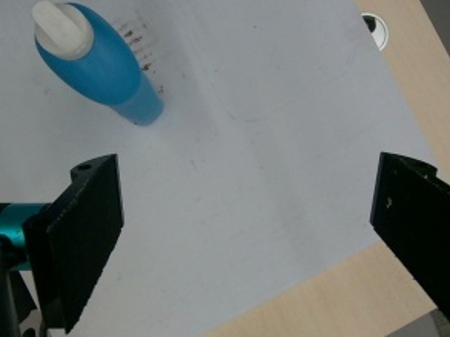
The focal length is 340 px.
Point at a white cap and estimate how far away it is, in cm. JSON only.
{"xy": [63, 28], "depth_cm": 20.1}
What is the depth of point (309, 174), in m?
0.399
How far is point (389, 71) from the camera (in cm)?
40.7
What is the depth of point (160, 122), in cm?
39.7
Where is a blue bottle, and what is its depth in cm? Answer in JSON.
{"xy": [83, 50], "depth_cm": 21.5}
